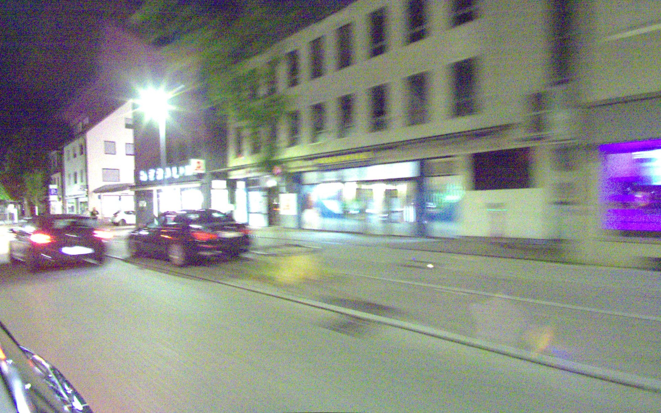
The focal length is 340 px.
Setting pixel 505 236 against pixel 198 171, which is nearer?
pixel 505 236

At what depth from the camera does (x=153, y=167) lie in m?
25.2

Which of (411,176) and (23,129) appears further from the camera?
(23,129)

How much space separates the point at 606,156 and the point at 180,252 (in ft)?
31.1

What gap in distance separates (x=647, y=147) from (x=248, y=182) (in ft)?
59.3

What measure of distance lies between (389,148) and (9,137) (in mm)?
36693

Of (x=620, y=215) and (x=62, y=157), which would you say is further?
(x=62, y=157)

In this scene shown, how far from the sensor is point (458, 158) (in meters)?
11.7

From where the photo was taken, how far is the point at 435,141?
11013 millimetres

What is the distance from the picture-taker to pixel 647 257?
6537mm

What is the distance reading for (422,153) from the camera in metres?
12.6

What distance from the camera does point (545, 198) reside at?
9.99m

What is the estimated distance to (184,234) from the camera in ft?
27.1

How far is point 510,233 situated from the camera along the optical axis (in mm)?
10646

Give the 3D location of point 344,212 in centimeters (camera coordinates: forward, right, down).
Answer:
(1597, 87, 34)

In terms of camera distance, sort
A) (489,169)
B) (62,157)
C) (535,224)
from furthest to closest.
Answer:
(62,157)
(489,169)
(535,224)

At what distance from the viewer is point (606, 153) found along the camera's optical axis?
22.6 feet

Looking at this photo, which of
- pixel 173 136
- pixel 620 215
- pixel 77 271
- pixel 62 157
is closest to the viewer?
pixel 620 215

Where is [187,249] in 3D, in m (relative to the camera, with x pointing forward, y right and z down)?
(8.17, -3.28, 1.01)

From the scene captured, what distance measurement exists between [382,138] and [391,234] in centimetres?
379

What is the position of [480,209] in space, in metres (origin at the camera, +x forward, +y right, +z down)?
(11.26, 5.07, 0.13)

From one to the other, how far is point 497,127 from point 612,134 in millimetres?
4694

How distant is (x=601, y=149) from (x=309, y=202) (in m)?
12.1
